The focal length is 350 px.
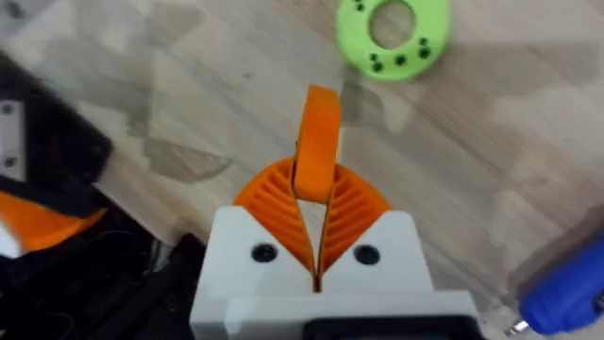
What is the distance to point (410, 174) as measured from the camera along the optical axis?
12.95 inches

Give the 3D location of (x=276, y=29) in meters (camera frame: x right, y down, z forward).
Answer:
(-0.029, -0.125, 0.323)

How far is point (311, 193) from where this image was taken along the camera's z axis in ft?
0.521

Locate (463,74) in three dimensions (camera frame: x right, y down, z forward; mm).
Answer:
(133, -76, 295)

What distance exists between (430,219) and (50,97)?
0.433 m

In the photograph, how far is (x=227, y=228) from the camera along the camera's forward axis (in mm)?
133

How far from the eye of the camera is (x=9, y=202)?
245 millimetres

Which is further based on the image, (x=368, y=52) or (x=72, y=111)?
(x=72, y=111)

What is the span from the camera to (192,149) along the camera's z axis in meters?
0.380

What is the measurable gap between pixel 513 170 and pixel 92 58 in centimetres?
43.4

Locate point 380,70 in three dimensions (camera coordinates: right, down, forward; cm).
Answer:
(6.4, -8.2, 30.4)

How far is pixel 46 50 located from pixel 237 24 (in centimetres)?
23.0

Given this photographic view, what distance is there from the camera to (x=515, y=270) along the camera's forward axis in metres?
0.326

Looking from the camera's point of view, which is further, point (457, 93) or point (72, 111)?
point (72, 111)

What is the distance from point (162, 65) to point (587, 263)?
0.420 metres

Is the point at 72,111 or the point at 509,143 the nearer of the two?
the point at 509,143

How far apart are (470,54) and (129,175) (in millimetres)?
379

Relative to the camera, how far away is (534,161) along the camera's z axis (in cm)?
29.8

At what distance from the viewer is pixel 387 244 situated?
4.98 inches

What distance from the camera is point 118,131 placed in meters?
0.396

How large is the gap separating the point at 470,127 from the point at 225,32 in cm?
24.3
